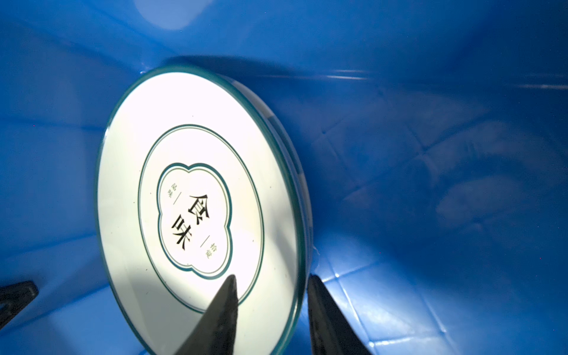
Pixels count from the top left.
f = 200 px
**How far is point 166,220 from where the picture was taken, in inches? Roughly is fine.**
6in.

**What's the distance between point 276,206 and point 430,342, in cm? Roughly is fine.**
10cm.

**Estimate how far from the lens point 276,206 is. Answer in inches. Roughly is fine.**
4in.

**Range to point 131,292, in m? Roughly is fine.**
0.17m.

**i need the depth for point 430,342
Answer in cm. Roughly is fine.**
10cm.

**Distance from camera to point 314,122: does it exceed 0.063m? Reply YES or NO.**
YES.

